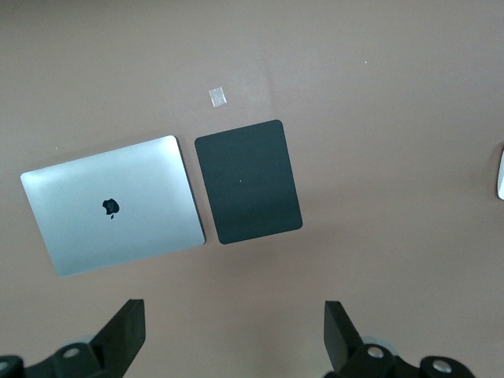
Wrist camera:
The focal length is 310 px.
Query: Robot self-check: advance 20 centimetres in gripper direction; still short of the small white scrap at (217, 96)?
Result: Yes.
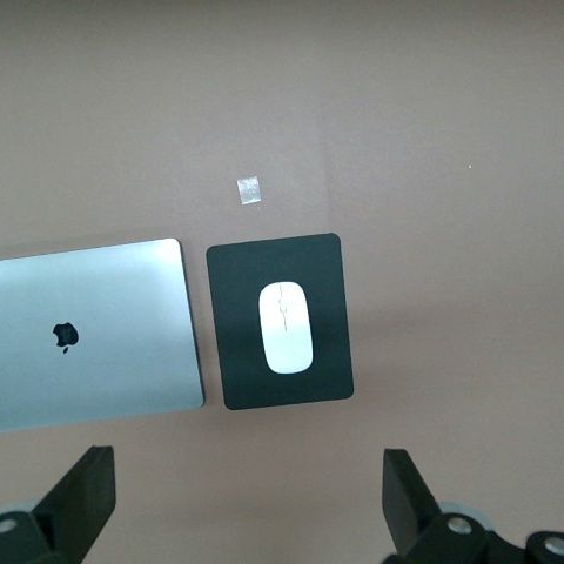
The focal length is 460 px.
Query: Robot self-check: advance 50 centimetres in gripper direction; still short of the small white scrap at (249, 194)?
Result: No.
